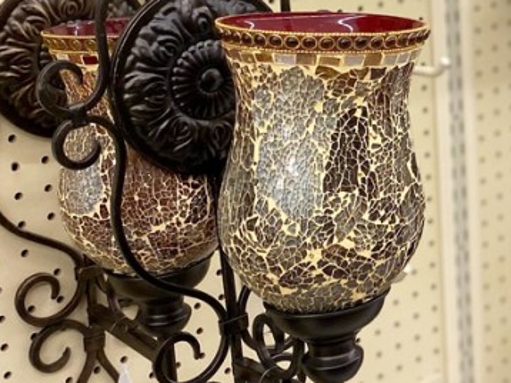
The longest visible dimension of the amber mosaic glass cup at 321,156 is 6.4 inches.
The physical width of the amber mosaic glass cup at 321,156 comes out to 3.9 inches.
From the look of it, the amber mosaic glass cup at 321,156 is 34.2 inches from the camera.
